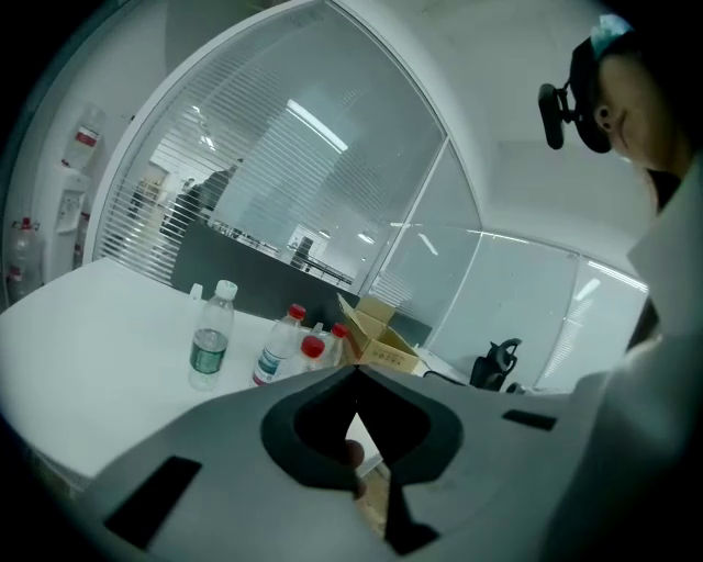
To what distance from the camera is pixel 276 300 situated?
2.073 feet

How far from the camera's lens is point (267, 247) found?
2.054 feet

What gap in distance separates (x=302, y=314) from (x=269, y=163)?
0.602m

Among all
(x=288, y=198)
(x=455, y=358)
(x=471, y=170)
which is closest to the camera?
(x=288, y=198)

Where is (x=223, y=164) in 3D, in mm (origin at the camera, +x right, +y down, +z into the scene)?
(-467, -419, 426)

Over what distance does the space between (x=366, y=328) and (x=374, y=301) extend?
5.10 inches

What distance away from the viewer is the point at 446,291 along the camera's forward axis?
157.4 centimetres

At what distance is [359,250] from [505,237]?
1.872 meters

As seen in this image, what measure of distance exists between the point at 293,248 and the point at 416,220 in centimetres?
79.9

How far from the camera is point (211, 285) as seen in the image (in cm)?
47.6

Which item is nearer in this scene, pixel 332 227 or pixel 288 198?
pixel 288 198

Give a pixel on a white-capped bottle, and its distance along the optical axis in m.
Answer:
(209, 344), 0.203 m

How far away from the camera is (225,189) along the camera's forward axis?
1.531ft

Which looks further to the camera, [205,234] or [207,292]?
[207,292]

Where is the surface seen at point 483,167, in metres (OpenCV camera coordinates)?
(1.204, -1.058, 1.120)

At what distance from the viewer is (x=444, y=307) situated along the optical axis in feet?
5.453

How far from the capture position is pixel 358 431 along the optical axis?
35.0 cm

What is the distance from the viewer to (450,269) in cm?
149.3
